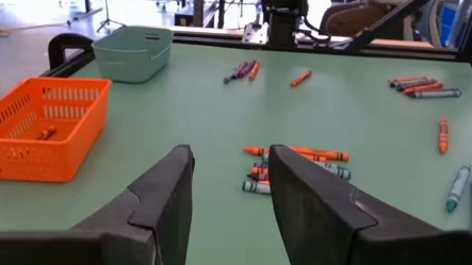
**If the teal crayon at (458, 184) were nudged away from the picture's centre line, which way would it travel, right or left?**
Right.

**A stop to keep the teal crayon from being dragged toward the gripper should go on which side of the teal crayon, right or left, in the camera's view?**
Left.

